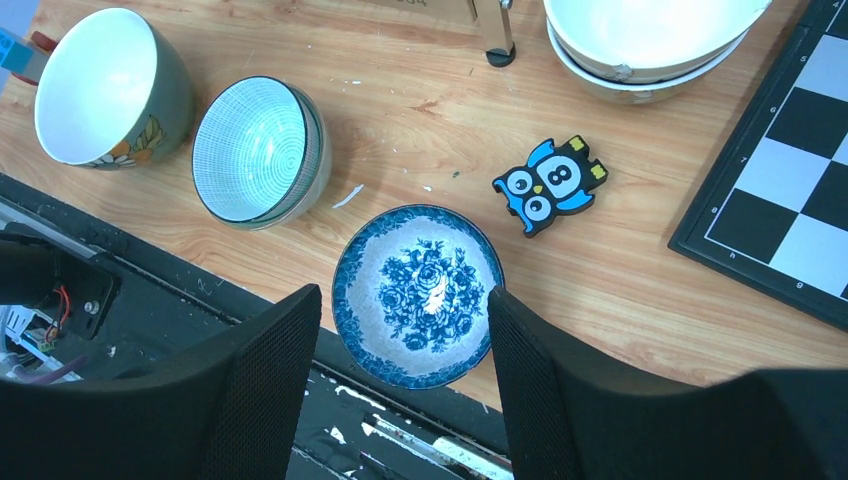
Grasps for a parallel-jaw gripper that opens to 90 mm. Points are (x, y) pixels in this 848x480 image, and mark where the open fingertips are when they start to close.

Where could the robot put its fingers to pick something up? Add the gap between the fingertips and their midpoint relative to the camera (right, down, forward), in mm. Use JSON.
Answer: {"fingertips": [[522, 147], [581, 231]], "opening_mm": 76, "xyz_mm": [95, -36, 313]}

